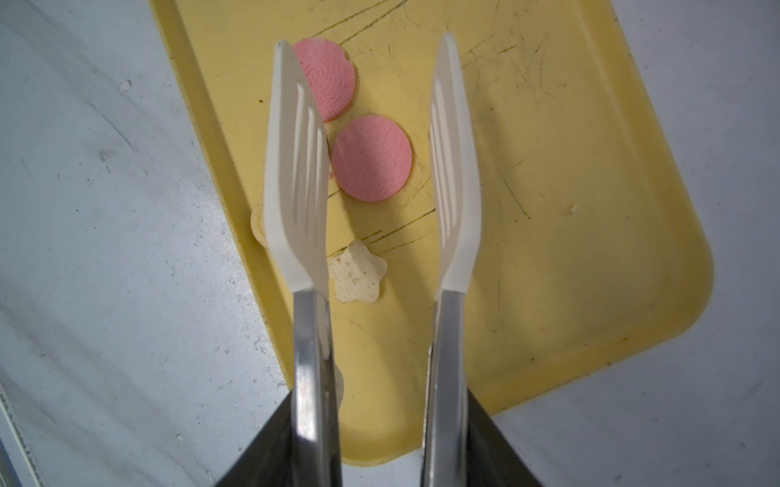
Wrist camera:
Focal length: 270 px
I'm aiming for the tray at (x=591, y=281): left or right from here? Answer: right
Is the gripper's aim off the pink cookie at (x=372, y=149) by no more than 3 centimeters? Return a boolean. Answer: false
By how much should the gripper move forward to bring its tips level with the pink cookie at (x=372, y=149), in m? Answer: 0.089
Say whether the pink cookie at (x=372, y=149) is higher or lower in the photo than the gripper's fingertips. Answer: higher
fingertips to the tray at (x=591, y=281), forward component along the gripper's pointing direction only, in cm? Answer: 6.2
